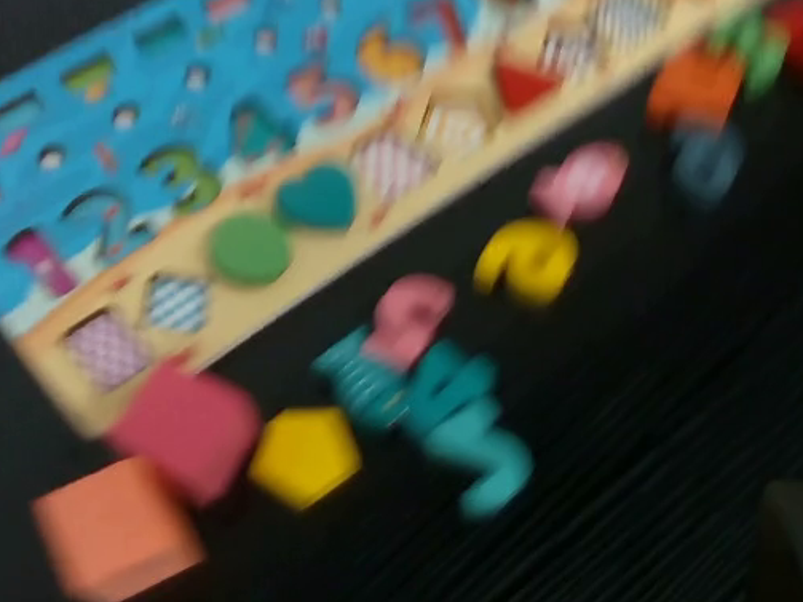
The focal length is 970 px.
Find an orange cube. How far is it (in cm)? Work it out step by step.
Pixel: (115, 534)
Edge pixels: (89, 475), (141, 589)
Size in the image = √((141 - 89)² + (589 - 475)²) = 125 px
Real size ≈ 4.4 cm
Distance from the camera = focal length × real size / size in the image = 970 × 4.4 / 125 = 34.1 cm
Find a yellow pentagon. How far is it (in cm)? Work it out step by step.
Pixel: (307, 454)
Edge pixels: (258, 484), (347, 424)
Size in the image = √((347 - 258)² + (484 - 424)²) = 107 px
Real size ≈ 3.9 cm
Distance from the camera = focal length × real size / size in the image = 970 × 3.9 / 107 = 35.4 cm
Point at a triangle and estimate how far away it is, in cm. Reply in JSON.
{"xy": [521, 83], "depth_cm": 45.4}
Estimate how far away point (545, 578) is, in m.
0.349
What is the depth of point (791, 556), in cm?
9.8
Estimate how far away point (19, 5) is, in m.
0.477
